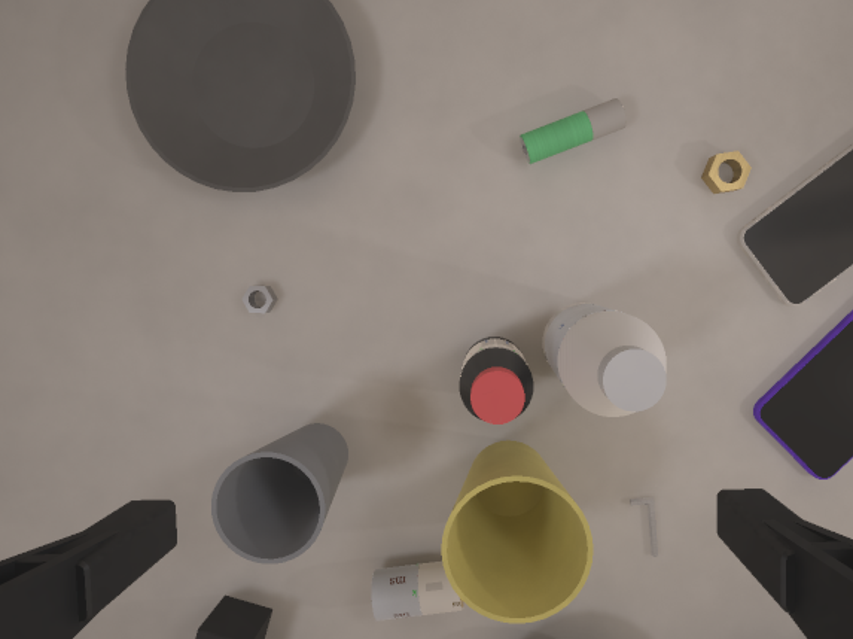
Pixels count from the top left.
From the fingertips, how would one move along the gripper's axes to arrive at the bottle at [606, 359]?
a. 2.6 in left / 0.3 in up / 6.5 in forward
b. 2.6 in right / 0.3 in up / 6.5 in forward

b

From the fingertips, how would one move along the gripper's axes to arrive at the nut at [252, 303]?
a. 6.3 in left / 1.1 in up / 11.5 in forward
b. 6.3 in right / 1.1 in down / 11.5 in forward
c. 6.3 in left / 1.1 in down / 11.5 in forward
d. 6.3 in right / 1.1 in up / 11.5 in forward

a

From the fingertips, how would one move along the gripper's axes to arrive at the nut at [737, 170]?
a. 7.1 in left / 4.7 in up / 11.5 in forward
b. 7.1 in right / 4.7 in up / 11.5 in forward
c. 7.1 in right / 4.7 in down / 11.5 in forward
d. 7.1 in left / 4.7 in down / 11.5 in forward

b

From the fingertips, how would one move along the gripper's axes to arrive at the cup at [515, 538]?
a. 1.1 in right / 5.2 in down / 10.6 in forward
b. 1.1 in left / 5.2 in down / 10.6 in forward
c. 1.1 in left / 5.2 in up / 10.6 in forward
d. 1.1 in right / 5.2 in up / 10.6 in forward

a

